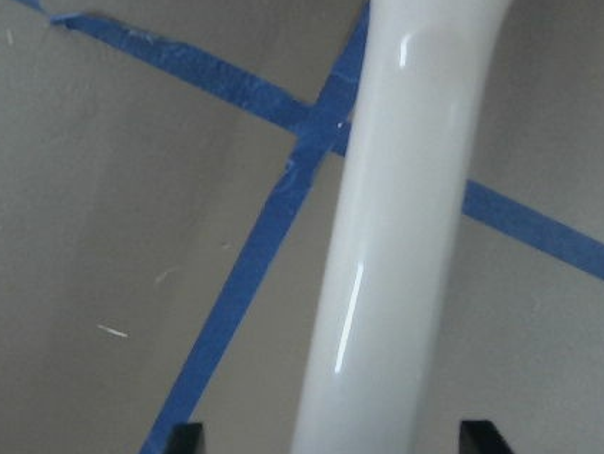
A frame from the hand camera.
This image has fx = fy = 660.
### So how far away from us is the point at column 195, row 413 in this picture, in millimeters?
About 223 mm.

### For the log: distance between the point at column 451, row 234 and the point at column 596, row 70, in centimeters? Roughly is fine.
About 7 cm.

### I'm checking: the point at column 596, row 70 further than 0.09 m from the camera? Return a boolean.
True

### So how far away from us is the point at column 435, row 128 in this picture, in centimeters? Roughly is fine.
About 13 cm.

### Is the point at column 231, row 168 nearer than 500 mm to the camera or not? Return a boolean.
True

